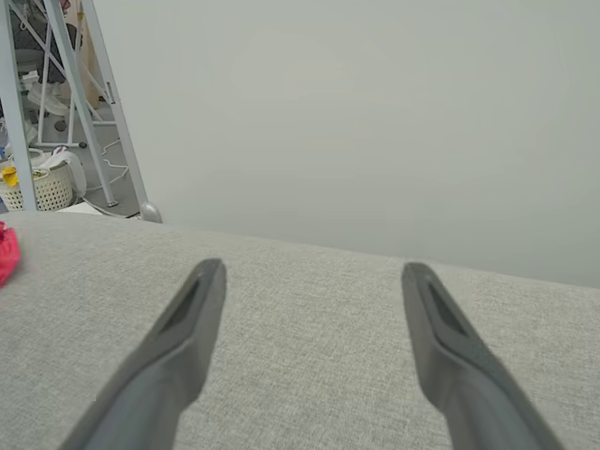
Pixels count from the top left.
(1) Report the depth value at the surface at <598, 237>. Round it. Write numbers in words.
Solution: Forty-two centimetres.
(2) In three-dimensional space, how far apart are the surface at <139, 54> and the surface at <598, 237>? Round it. Write numbers in words.
Solution: Sixty centimetres.
(3) What is the distance between the camera and the surface at <68, 249>? Round it. Write numbers in words.
Solution: Thirty-seven centimetres.
(4) Need the closer of the surface at <589, 339> and the surface at <139, 54> to the camera.
Solution: The surface at <589, 339>.
